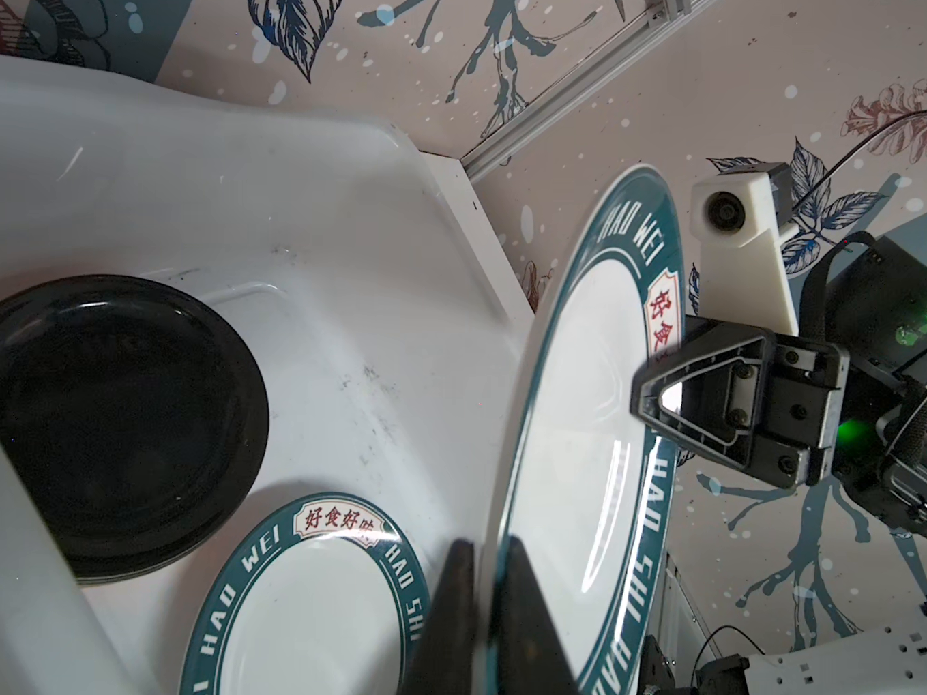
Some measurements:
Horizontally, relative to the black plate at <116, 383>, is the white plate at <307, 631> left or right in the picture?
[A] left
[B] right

B

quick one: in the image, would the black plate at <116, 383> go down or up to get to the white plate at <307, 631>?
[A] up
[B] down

B

